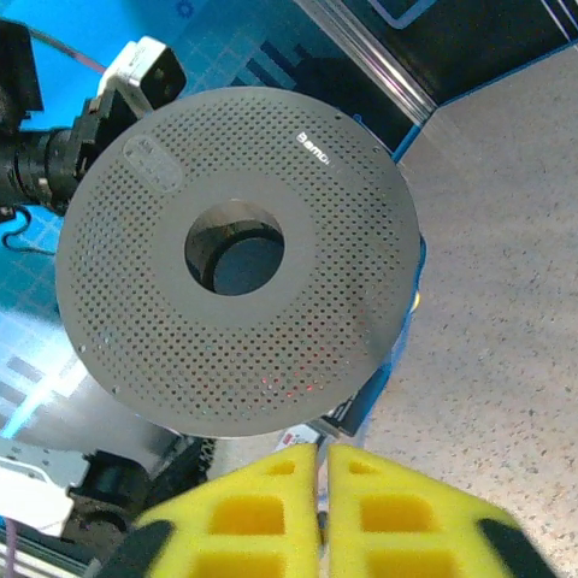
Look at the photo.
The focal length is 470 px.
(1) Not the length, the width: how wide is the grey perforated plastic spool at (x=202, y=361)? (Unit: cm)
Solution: I'd put it at 19.4 cm.
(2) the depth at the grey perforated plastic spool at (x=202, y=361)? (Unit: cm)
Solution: The depth is 23.6 cm.
